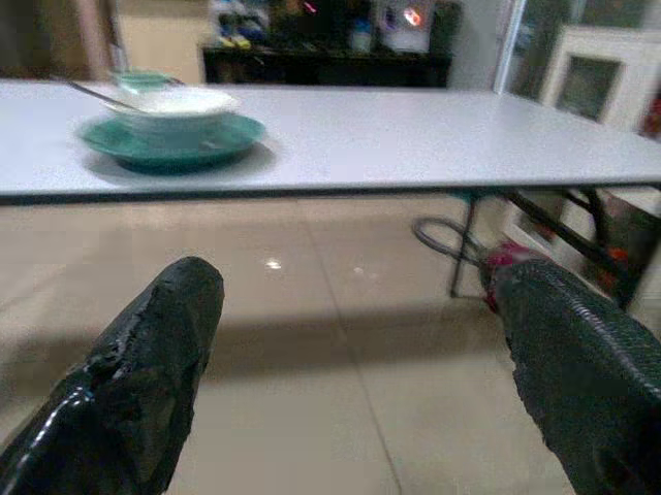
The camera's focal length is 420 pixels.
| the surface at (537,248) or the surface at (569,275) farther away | the surface at (537,248) |
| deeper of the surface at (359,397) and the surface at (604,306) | the surface at (359,397) |
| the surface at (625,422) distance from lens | 6.2 cm |
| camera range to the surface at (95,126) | 51.4 cm |
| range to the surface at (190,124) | 45.8 cm |
